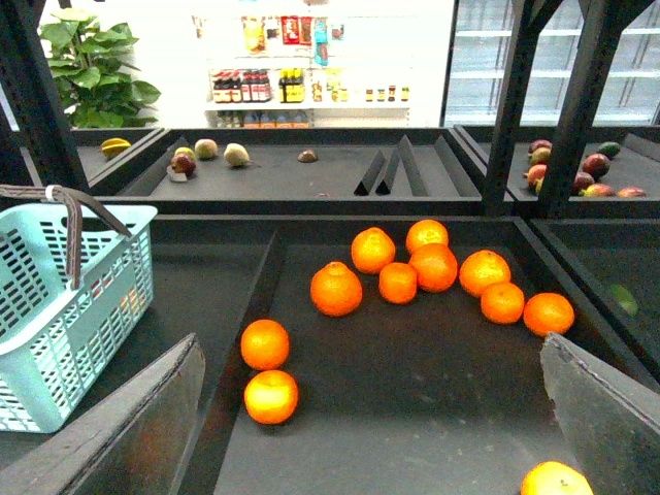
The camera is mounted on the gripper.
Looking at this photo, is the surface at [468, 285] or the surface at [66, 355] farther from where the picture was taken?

The surface at [468, 285], I'd say.

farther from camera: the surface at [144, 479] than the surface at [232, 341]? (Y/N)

N

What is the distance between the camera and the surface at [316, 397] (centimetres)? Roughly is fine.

Roughly 62 cm from the viewpoint.

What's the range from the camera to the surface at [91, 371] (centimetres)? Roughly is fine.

Somewhere near 60 cm.

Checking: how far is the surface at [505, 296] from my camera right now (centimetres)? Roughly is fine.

Around 72 cm.

